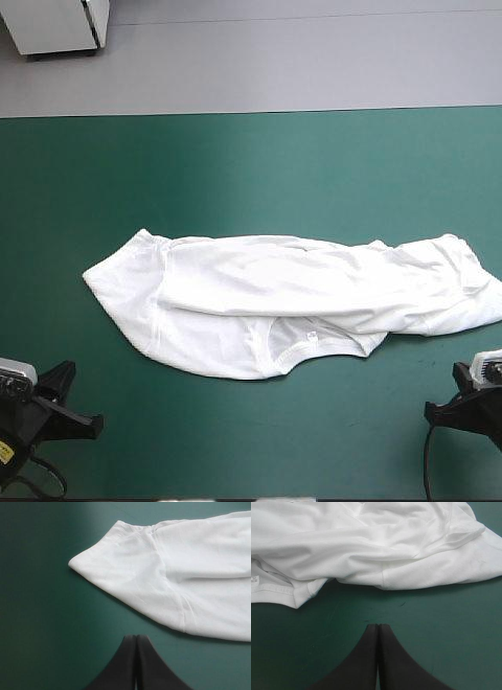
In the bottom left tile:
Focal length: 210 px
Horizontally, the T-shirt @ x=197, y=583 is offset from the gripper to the right.
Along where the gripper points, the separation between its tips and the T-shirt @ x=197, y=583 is 0.18 m.
